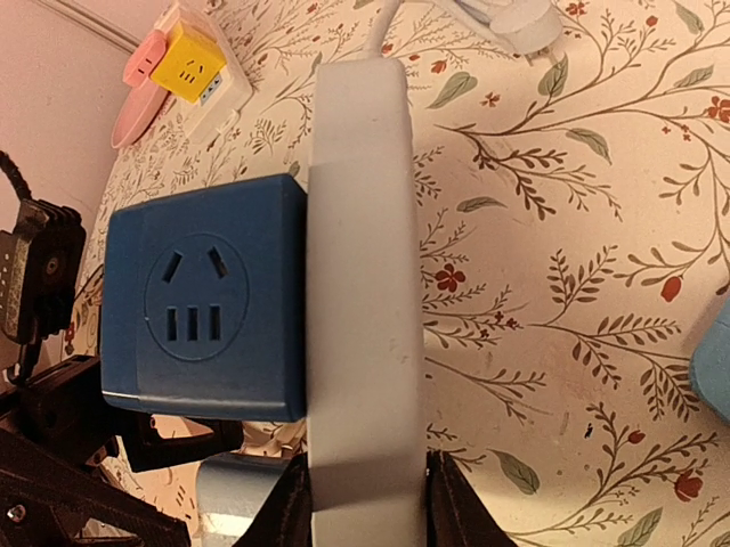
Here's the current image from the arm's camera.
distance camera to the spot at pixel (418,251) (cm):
9
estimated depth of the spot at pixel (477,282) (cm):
17
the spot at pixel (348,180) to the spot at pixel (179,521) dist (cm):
11
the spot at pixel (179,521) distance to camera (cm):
9
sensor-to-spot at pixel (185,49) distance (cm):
31
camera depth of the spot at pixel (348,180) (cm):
9
